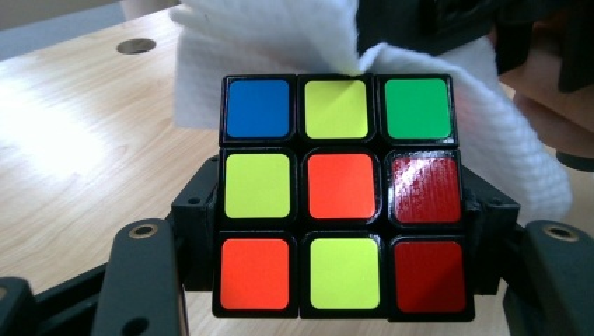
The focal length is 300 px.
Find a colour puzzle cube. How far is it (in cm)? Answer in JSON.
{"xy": [339, 230], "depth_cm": 7.5}
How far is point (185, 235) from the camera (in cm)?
7.5
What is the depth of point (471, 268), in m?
0.07
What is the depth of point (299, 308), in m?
0.07
